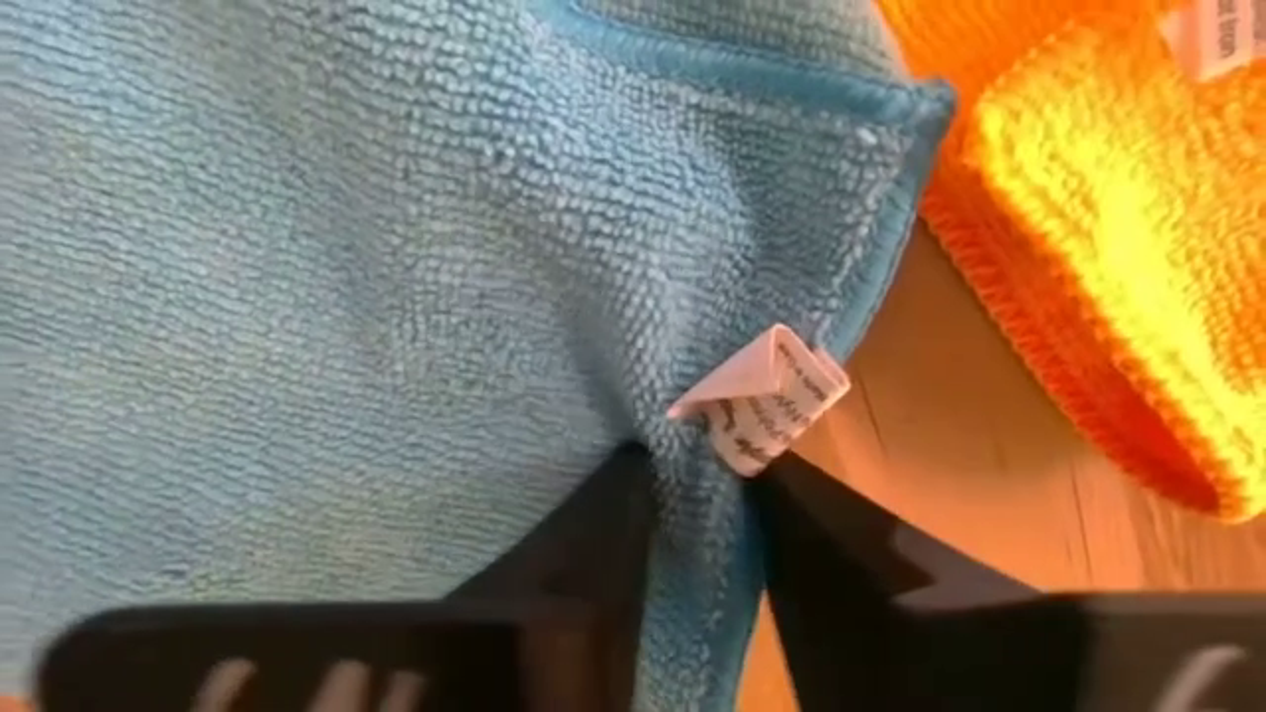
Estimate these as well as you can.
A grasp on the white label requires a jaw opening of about 20 mm.
